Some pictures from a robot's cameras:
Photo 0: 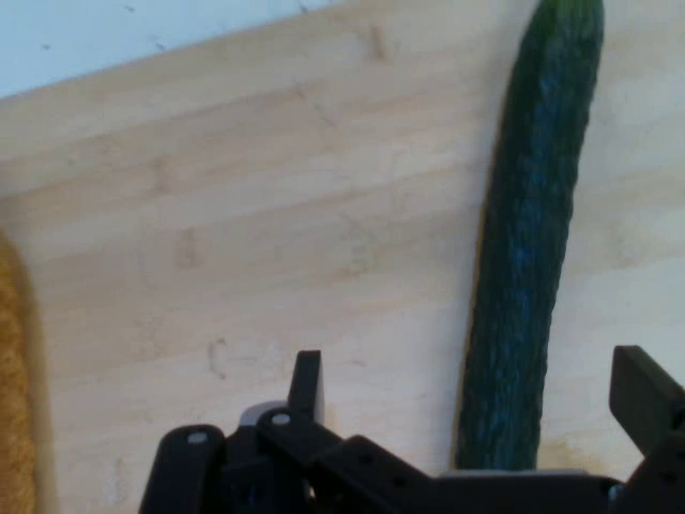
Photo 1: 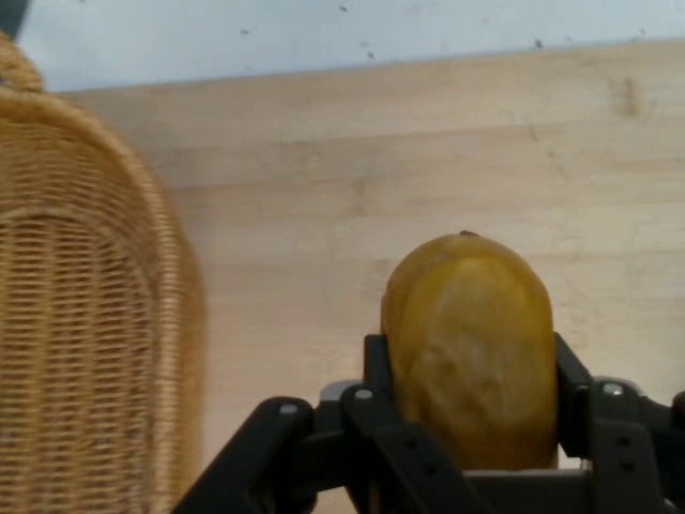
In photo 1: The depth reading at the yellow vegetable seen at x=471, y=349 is 5.8 in.
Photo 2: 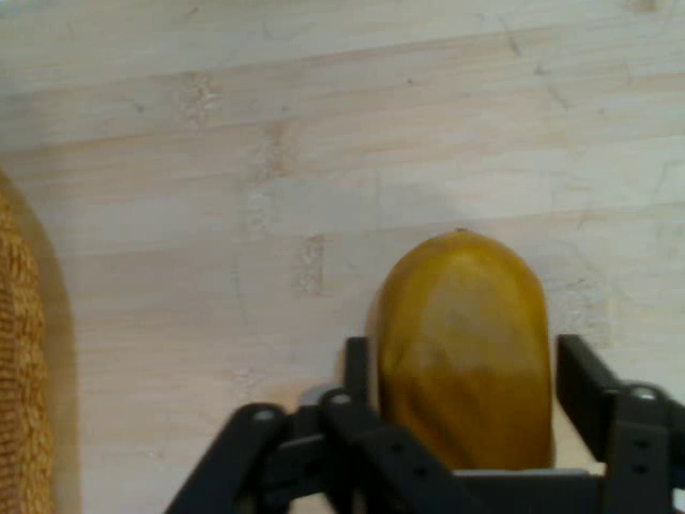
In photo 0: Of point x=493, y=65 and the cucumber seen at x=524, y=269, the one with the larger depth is point x=493, y=65.
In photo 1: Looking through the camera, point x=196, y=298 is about 13.8 in away.
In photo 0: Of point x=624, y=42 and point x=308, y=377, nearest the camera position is point x=308, y=377.
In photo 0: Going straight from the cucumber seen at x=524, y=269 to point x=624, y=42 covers 5.5 in.
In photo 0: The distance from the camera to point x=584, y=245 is 12.7 in.
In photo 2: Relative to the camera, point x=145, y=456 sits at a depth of 9.4 in.
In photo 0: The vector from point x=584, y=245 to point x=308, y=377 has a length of 8.4 in.
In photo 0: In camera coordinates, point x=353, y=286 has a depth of 13.6 in.
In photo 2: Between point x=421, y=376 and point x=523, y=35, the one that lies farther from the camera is point x=523, y=35.
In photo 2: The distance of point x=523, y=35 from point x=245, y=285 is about 5.6 in.
